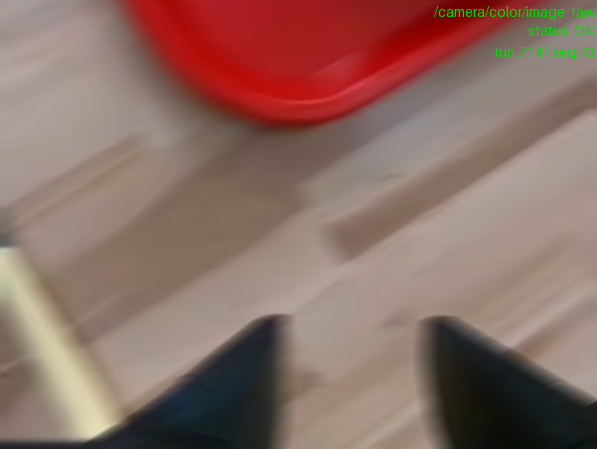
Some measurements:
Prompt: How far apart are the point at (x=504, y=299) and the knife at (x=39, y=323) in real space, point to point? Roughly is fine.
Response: about 225 millimetres

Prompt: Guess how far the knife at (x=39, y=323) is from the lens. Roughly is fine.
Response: about 223 millimetres

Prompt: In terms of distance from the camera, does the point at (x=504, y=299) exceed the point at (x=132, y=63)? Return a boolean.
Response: true

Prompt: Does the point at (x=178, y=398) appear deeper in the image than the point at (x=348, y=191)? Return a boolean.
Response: false

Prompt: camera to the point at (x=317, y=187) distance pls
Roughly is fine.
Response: about 245 millimetres

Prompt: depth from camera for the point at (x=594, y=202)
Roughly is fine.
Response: about 273 millimetres

